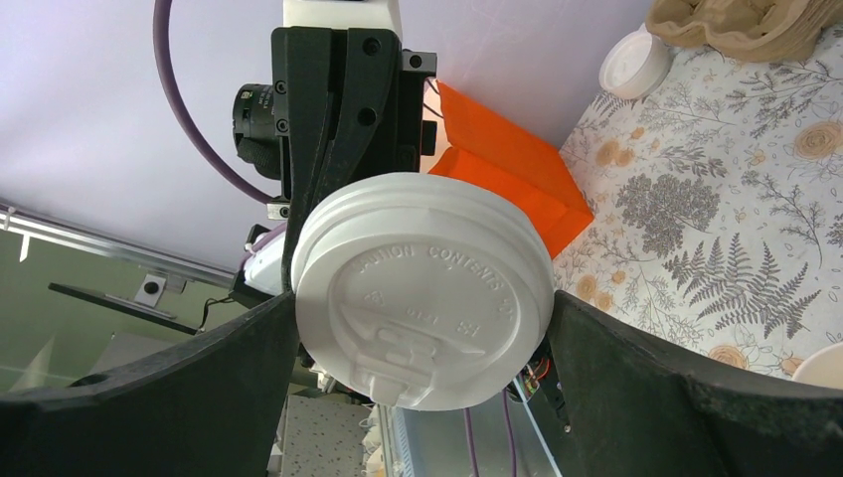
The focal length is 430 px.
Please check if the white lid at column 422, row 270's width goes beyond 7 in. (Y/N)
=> N.
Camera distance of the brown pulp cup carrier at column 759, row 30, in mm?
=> Around 449 mm.
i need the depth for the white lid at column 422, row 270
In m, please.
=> Around 0.122 m.
